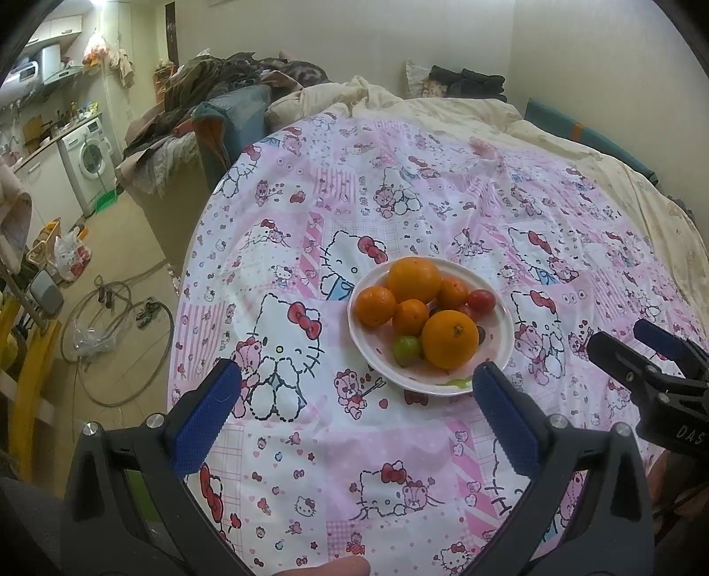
### In this picture, how far from the camera is the white plate at [499, 330]? Roughly is fine.
Around 12 in.

### the depth at the pink cartoon-print sheet at [399, 200]? Roughly is fine.
Around 18 in.

### What's the distance to the point at [433, 127] from the camera position? Roughly is fine.
Around 31 in.

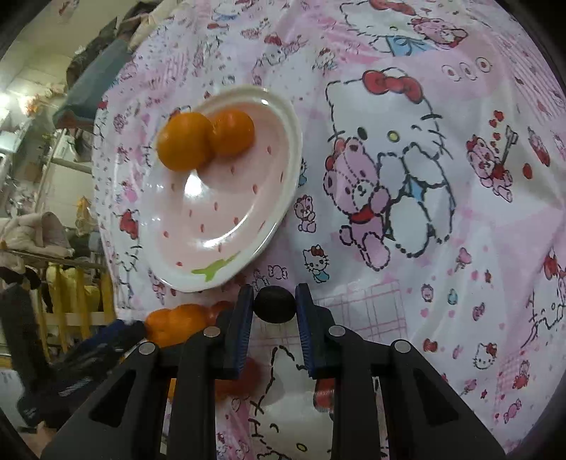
### In this picture, how far from the camera is the pink strawberry-shaped plate at [219, 212]? Roughly is fine.
Around 8 in.

### the depth at the small dark round fruit at [275, 304]? Roughly is fine.
Around 5 in.

### What's the distance to the pink cartoon-cat cloth at [407, 177] from the camera position? Roughly is fine.
Around 4 in.

